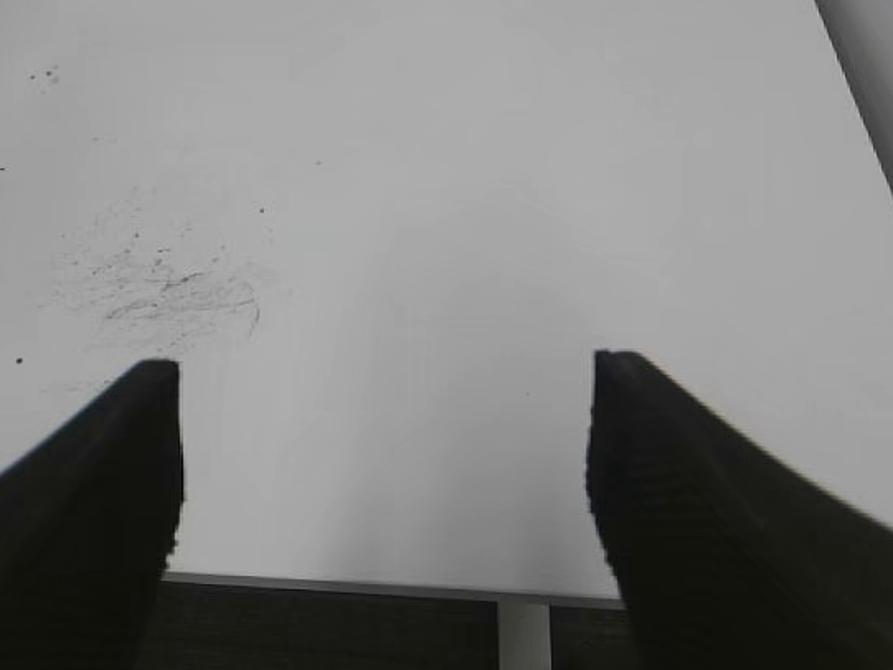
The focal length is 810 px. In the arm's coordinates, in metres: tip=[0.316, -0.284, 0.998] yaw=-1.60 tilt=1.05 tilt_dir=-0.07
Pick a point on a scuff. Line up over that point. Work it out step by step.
Scuff: pixel (174, 279)
Spot straight below the gripper: (348, 667)
Offset right in the picture ≈ -0.088 m
Offset up in the picture ≈ 0.174 m
Picture right, in the arm's axes = (cos(yaw), sin(yaw)) = (cos(-1.60), sin(-1.60)) = (-0.029, -1.000)
Picture up, in the arm's axes = (-sin(yaw), cos(yaw)) = (1.000, -0.029)
Move = offset right × picture right + offset up × picture up = -0.088 × (-0.029, -1.000) + 0.174 × (1.000, -0.029) = (0.177, 0.083) m
Target = tip + move = (0.316, -0.284) + (0.177, 0.083) = (0.493, -0.201) m
Distance to move = √(0.177² + 0.083²) = 0.195 m
Lined up already (within 0.02 m)? 0.195 ≥ 0.02, so no
